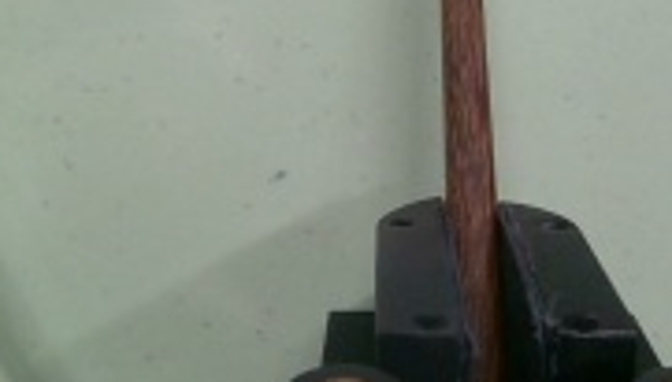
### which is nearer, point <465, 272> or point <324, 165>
point <465, 272>

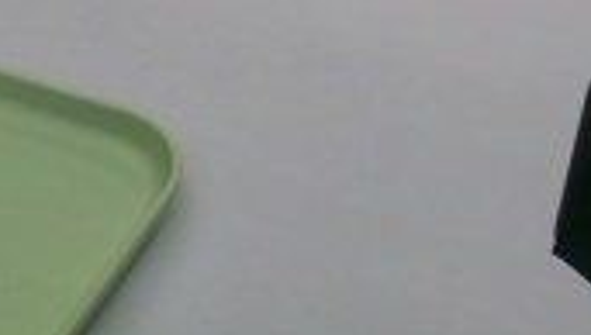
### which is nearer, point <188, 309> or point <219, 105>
point <188, 309>

